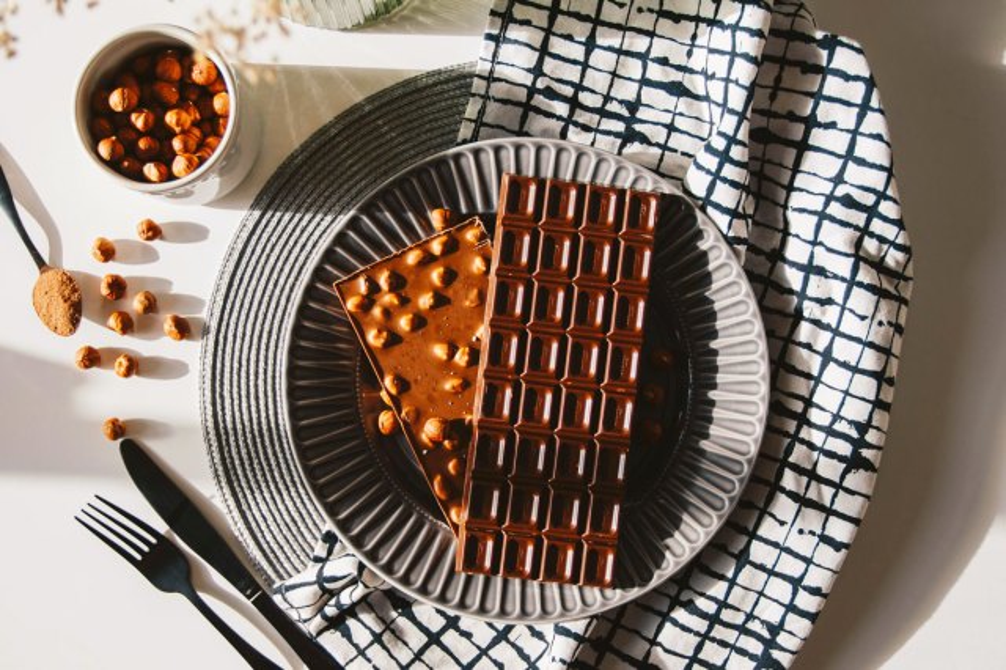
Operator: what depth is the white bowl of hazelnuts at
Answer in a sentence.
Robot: Relative to the camera, the white bowl of hazelnuts sits at a depth of 68.0cm.
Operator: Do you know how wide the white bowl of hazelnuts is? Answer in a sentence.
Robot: Width-wise, the white bowl of hazelnuts comes in at 9.0cm.
